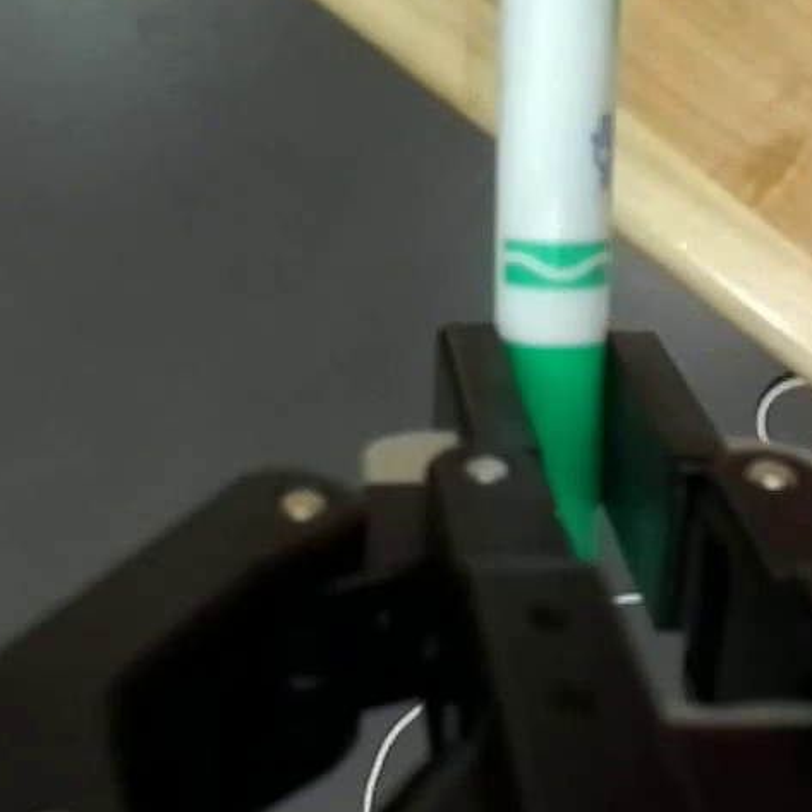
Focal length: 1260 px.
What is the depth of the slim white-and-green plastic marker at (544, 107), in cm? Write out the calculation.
Physical size ≈ 1.4 cm
Edge pixels: (496, 105), (612, 110)
Size in the image = √((612 − 496)² + (110 − 105)²) = 116 px
Distance = focal length × physical size ÷ size in the image = 1260 × 1.4 ÷ 116 = 15.2 cm
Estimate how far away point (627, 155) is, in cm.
25.6
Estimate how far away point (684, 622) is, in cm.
14.0
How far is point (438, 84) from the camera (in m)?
0.262
